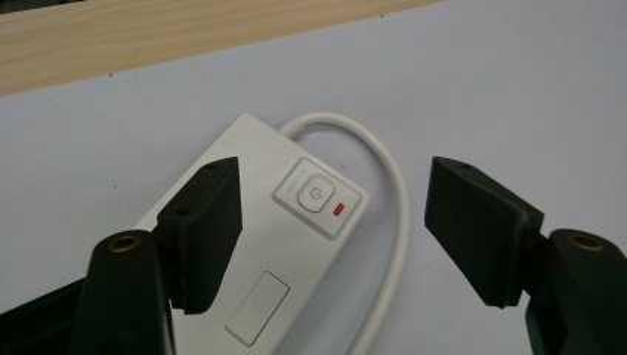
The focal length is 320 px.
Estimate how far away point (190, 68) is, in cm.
21.4
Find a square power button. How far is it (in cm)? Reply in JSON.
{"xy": [315, 194], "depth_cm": 16.0}
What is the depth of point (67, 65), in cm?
22.5
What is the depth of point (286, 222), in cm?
15.6
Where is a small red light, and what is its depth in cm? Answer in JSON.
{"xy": [339, 209], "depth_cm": 15.9}
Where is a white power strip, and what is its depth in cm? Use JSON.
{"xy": [277, 244], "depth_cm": 15.2}
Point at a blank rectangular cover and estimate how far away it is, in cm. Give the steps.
Pixel: (256, 306)
Edges: (244, 299), (269, 317)
Apparent span = √((269 − 244)² + (317 − 299)²) = 31 px
Actual span ≈ 1.3 cm
Distance from the camera = focal length × actual span / apparent span = 320 × 1.3 / 31 = 13.4 cm
